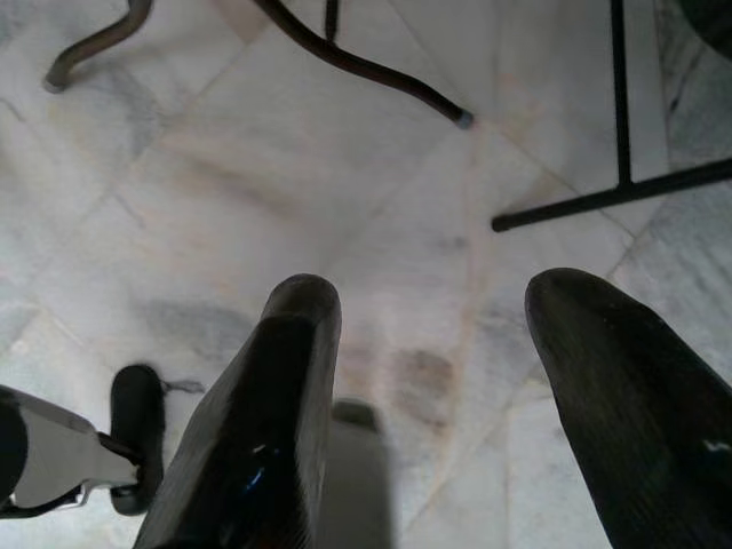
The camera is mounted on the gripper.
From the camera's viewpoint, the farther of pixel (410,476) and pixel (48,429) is pixel (410,476).
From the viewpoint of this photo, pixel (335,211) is 66.5 centimetres away.
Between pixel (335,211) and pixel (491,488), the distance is 44.6 centimetres.
